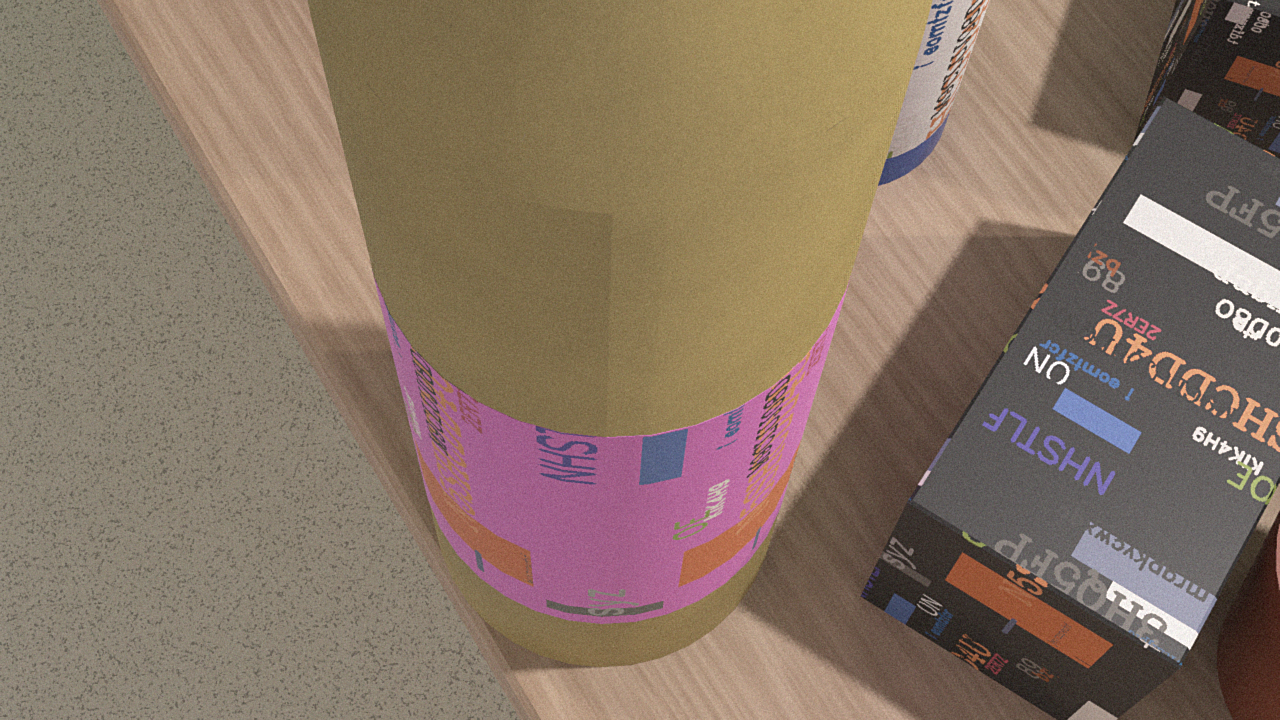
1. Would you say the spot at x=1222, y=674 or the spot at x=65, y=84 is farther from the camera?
The spot at x=65, y=84
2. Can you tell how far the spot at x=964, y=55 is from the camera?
45.5cm
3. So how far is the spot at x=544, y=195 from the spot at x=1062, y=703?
25.1cm
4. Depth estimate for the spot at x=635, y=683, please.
43.5cm
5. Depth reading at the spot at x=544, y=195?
22.4cm
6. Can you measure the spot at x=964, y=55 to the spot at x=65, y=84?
106.5cm
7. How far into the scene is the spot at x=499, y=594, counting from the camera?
40.5cm
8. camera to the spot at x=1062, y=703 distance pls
42.2cm
